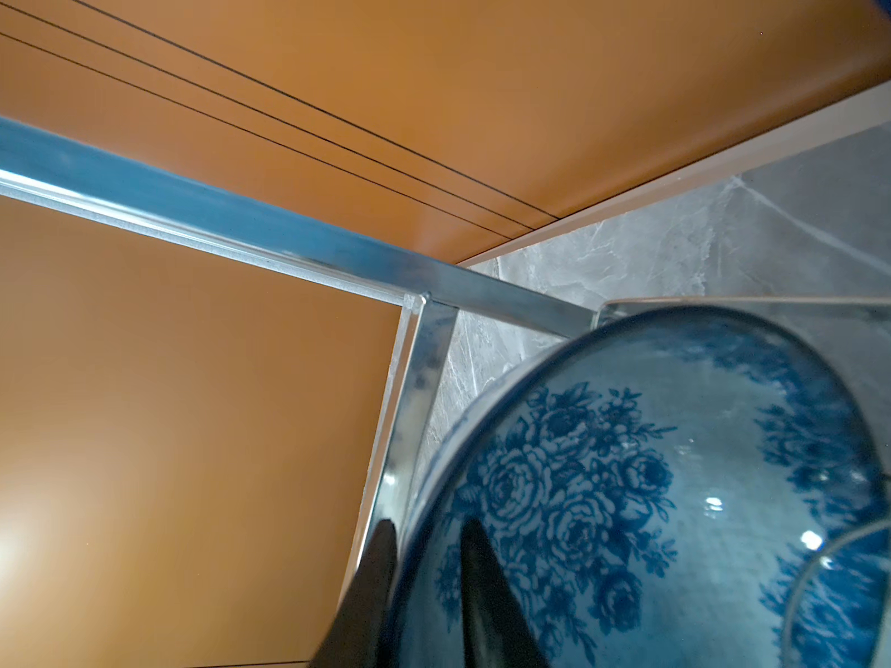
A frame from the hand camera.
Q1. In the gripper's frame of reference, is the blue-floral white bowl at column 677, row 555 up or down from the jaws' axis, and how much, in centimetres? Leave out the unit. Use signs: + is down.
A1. 2.1

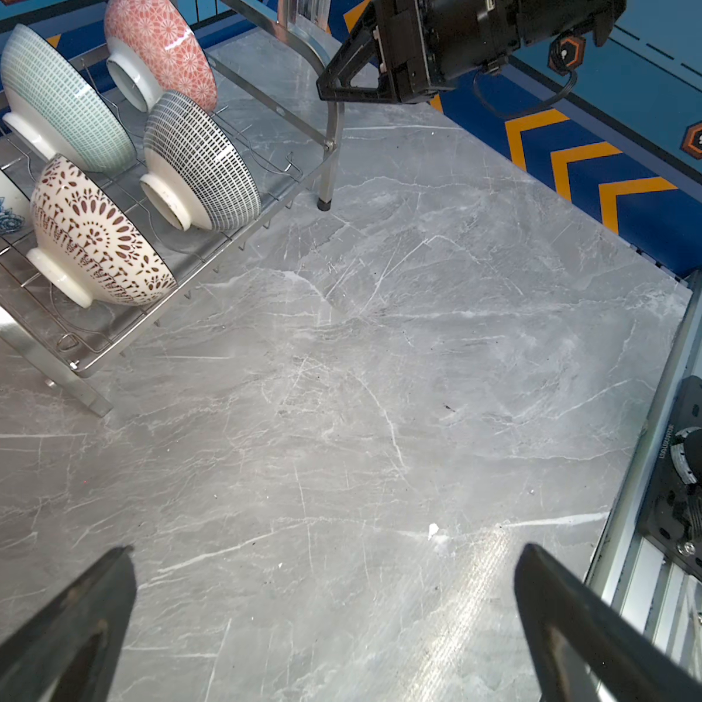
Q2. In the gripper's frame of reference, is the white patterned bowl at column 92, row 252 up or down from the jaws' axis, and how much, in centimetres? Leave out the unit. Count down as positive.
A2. -2.3

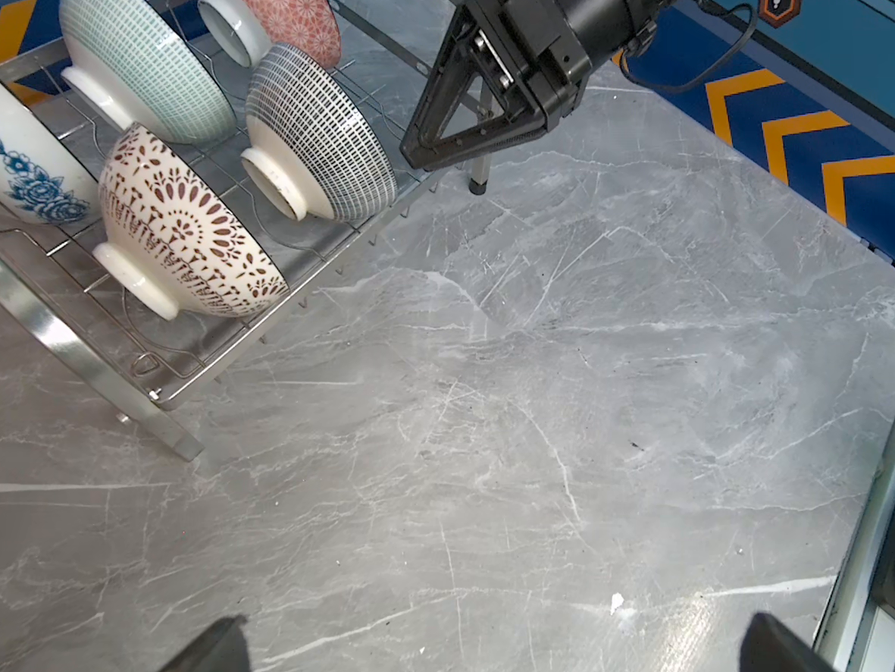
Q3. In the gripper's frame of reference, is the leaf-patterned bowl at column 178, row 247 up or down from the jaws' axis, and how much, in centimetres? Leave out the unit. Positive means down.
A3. -1.8

